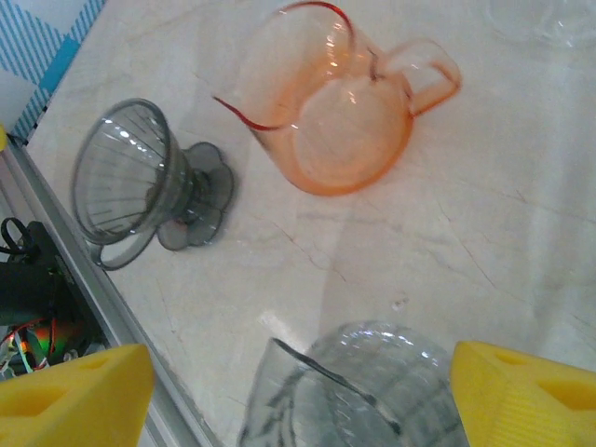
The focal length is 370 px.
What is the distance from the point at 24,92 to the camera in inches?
21.23

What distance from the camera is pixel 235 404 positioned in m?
0.266

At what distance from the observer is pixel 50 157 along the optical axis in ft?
1.511

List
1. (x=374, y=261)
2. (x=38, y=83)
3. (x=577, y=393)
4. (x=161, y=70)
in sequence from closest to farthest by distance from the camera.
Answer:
1. (x=577, y=393)
2. (x=374, y=261)
3. (x=161, y=70)
4. (x=38, y=83)

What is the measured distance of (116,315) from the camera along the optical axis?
34.6 cm

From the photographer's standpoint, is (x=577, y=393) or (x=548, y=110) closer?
(x=577, y=393)

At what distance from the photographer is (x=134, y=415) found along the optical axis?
3.36 inches

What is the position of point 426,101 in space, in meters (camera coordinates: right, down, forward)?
(0.076, -0.070, 0.208)

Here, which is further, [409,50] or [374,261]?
[374,261]

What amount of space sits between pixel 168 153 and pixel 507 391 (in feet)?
0.710

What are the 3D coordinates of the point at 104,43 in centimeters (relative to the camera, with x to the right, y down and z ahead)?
(-23.7, -22.8, 45.4)

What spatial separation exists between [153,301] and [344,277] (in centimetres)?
18.2

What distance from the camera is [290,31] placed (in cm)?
21.6

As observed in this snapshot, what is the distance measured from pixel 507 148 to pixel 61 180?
46.3 centimetres

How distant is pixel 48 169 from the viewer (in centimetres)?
45.5

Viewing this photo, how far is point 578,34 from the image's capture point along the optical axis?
0.205m

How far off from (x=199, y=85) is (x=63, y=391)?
332mm
